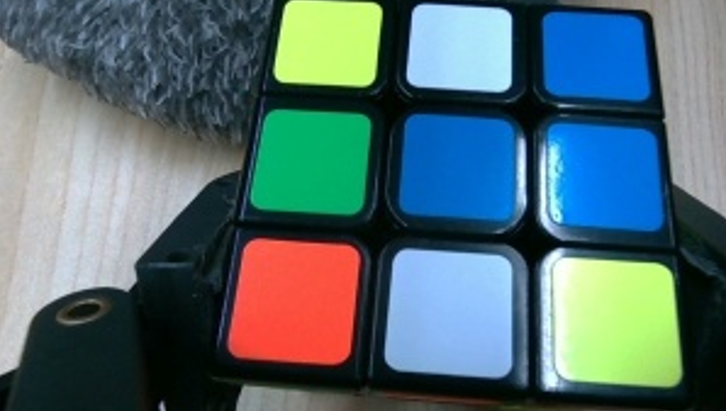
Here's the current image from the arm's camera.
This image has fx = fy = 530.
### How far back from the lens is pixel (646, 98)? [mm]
64 mm

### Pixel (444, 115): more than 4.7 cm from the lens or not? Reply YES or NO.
YES

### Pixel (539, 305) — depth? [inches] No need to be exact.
2 in

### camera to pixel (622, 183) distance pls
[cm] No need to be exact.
6 cm

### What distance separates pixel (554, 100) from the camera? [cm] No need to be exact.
6 cm

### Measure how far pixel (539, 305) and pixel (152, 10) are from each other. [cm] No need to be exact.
10 cm

